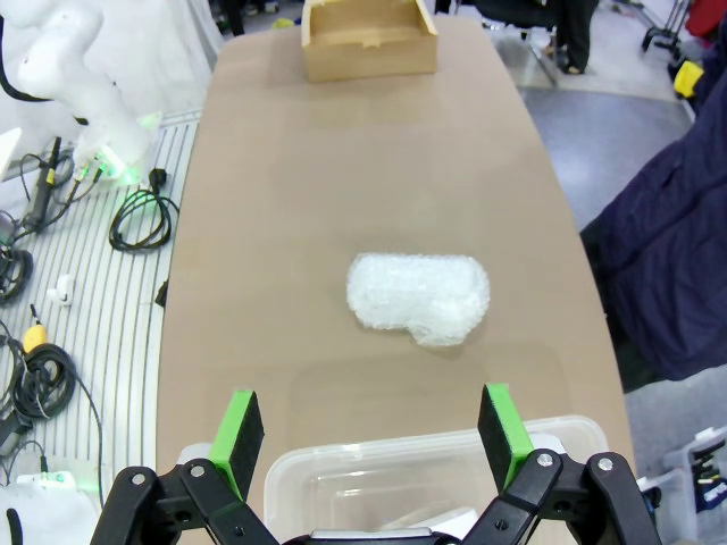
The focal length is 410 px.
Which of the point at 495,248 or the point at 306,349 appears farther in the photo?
the point at 495,248

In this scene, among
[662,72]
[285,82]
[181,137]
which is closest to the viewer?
[285,82]

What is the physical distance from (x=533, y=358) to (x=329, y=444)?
0.266 m

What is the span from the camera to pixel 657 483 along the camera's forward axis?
3.365 feet

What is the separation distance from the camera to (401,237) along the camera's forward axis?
0.560 metres

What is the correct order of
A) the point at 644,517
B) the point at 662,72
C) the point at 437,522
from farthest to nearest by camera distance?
the point at 662,72 → the point at 437,522 → the point at 644,517

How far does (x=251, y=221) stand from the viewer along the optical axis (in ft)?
1.922

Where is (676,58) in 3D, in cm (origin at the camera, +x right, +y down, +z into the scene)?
(233.6, -166.5, 211.5)

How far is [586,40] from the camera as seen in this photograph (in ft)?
6.060

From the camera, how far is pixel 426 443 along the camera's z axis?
354 mm

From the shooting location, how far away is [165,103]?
1.848m

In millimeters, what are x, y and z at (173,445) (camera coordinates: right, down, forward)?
(-238, 205, 451)

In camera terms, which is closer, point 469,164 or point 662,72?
point 469,164

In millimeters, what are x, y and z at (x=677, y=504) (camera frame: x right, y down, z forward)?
(1098, 784, 987)

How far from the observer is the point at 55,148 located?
2.667 feet

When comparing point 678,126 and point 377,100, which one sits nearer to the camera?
point 377,100

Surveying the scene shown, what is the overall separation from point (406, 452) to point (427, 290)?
170 millimetres

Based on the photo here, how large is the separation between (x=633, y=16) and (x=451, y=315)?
12.590 feet

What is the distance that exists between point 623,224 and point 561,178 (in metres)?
1.271

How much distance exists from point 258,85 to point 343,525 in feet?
2.464

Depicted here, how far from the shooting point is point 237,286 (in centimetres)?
54.1

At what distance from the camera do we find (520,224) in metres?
0.562

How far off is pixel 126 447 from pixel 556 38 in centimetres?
273.8
